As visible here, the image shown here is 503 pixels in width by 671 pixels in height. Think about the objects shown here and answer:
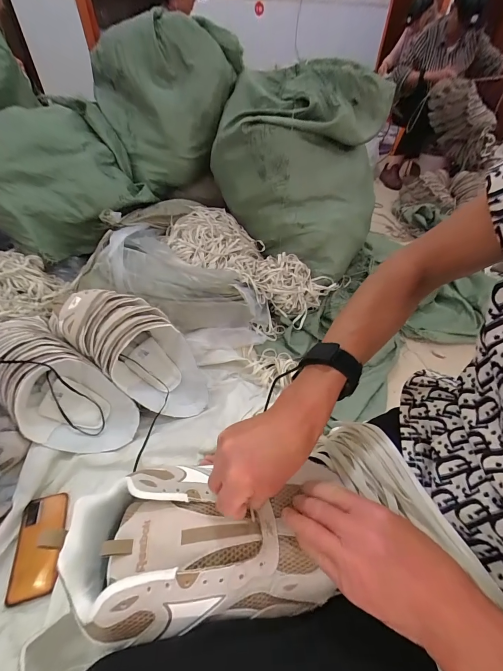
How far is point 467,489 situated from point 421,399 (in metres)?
0.111

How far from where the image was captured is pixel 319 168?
0.987 m

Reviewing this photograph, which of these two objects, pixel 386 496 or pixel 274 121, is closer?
pixel 386 496

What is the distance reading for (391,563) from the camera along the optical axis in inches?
8.13

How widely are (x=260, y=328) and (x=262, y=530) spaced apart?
733 millimetres

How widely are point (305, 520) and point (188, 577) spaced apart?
0.330ft

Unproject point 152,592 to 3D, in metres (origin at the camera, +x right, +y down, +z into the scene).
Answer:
(-0.073, 0.189, 0.224)

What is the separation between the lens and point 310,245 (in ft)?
3.367

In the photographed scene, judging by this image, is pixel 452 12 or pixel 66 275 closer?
pixel 66 275

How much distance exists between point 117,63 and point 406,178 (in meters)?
1.799

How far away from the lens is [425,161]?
1.894 metres

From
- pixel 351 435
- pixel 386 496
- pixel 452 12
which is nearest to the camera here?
pixel 386 496

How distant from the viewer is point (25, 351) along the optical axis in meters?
0.661

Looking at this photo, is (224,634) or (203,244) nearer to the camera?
(224,634)

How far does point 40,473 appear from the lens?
0.632m

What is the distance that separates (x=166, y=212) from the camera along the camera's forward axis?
1.099m

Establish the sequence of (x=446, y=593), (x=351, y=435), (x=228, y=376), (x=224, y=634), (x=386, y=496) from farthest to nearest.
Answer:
(x=228, y=376), (x=351, y=435), (x=386, y=496), (x=224, y=634), (x=446, y=593)

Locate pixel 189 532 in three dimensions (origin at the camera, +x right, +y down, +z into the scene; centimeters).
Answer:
(-5.4, 17.2, 26.4)

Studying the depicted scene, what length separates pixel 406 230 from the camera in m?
1.509

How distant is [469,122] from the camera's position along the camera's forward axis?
1.568m

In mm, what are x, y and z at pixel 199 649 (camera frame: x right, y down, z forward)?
(-37, 226, 218)

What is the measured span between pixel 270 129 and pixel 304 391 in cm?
88.7

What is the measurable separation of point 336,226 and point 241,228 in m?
0.332
